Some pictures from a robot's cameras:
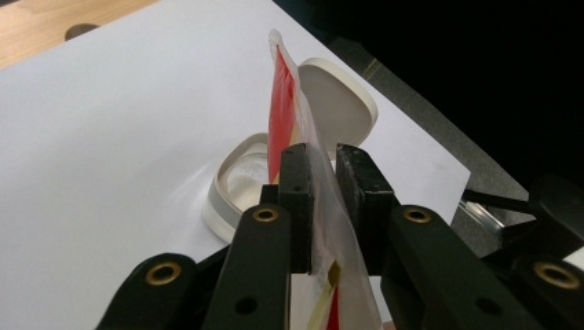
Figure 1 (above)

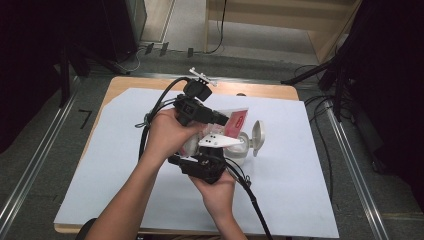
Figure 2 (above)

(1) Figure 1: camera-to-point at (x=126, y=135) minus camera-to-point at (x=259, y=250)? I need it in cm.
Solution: 25.2 cm
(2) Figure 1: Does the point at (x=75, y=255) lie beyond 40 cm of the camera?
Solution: nope
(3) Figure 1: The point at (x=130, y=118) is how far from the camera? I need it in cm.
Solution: 32.2 cm
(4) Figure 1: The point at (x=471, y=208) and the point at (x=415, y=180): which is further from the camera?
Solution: the point at (x=471, y=208)
